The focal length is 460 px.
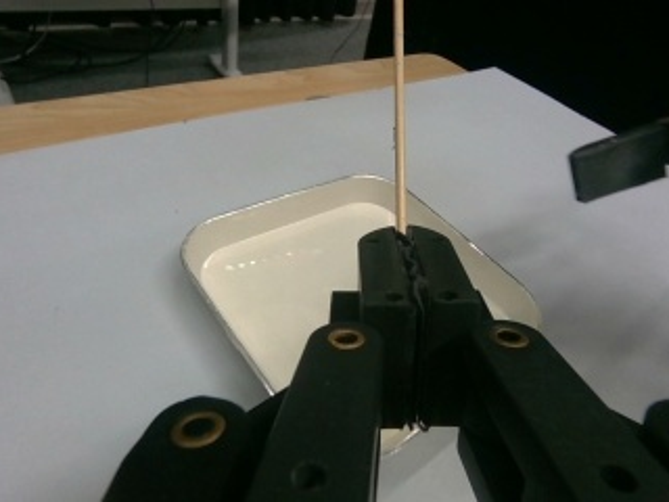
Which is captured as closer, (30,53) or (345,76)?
(345,76)

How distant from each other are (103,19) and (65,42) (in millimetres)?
176

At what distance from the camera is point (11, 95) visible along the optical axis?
144.4 centimetres

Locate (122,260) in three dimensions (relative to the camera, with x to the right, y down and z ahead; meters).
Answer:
(-0.111, 0.005, 0.243)

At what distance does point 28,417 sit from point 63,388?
0.015 meters

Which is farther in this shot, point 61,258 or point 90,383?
point 61,258

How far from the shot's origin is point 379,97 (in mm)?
438

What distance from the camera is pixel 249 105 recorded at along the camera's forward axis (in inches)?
16.64

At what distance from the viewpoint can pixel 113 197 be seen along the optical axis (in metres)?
0.277

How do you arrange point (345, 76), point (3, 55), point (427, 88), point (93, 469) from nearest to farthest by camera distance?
point (93, 469) < point (427, 88) < point (345, 76) < point (3, 55)

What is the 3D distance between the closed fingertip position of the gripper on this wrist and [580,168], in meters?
0.141

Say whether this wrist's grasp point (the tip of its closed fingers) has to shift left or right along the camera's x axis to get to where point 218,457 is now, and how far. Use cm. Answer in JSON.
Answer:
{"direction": "left", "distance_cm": 2.9}

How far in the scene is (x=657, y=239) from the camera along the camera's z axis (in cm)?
33.9

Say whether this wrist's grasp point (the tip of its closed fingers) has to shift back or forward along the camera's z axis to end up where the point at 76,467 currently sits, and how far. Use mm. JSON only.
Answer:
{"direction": "forward", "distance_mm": 57}

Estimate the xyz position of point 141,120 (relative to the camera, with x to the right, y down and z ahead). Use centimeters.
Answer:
(-15.7, -10.7, 37.8)

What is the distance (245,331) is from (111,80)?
1.708 metres

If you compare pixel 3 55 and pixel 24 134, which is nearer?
pixel 24 134

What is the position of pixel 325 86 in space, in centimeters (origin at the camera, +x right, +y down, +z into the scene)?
(-0.9, -17.2, 47.7)

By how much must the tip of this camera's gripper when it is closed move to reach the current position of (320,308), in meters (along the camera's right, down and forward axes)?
(-0.022, 0.023, 0.126)

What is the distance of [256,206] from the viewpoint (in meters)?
0.262

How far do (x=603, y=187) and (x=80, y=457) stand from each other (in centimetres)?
24.6

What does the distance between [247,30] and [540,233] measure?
7.152 feet

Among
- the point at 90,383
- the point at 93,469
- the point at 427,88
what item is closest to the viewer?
the point at 93,469

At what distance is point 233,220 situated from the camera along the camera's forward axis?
25.5 centimetres

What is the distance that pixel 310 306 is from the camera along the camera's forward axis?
0.782 feet

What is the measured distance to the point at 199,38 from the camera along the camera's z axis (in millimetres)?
1997
